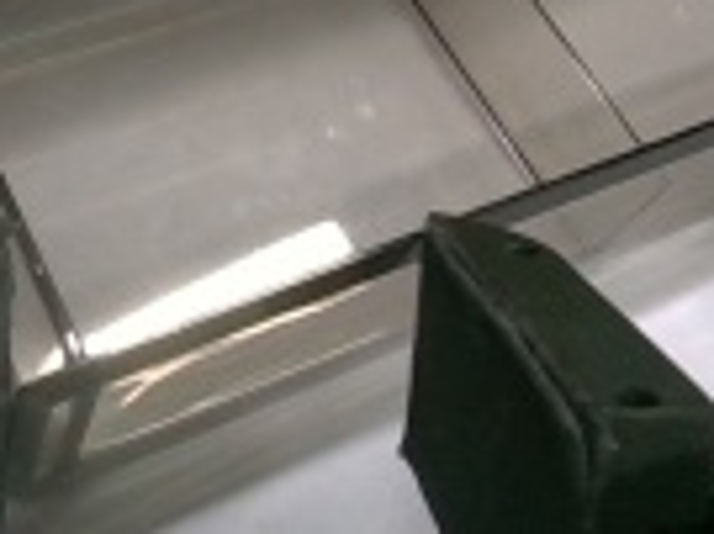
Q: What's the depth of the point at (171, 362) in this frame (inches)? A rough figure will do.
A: The depth is 4 in.
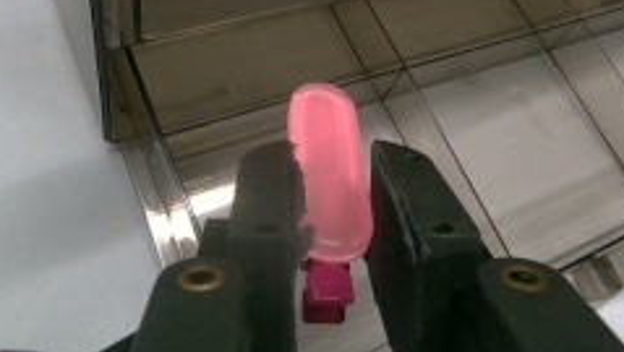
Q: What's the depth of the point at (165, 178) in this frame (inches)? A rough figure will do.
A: The depth is 5 in.
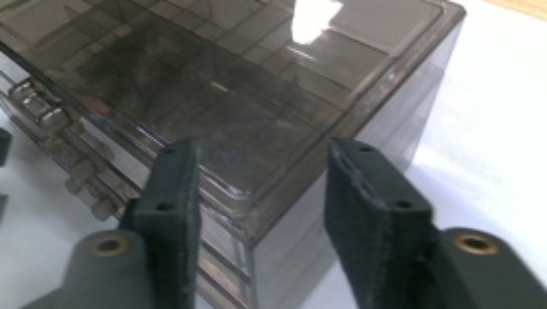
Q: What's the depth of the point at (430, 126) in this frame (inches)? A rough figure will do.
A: The depth is 11 in.
